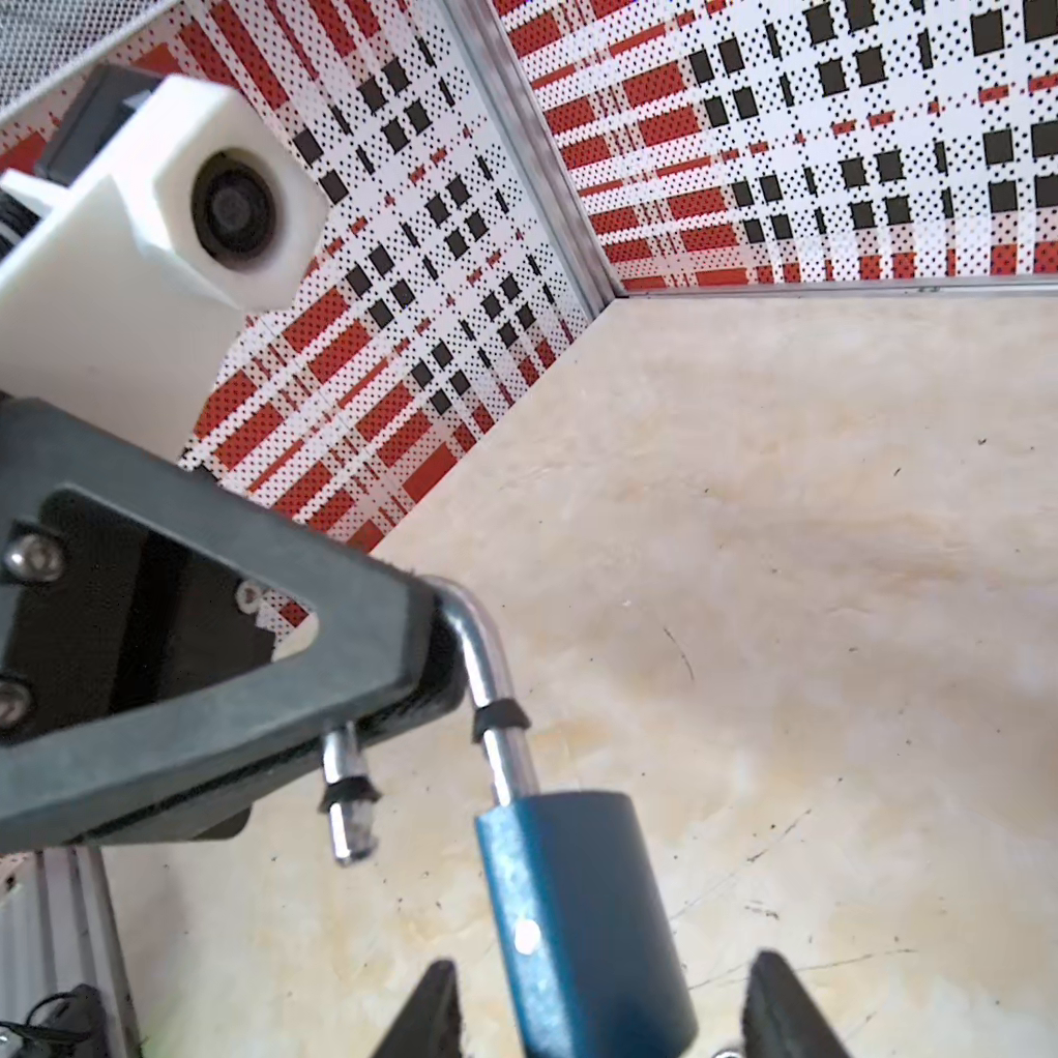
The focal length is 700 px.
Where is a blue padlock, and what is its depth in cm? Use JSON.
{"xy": [578, 908], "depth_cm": 8.1}
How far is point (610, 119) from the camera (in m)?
0.665
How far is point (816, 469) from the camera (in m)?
0.463
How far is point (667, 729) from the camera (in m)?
0.389
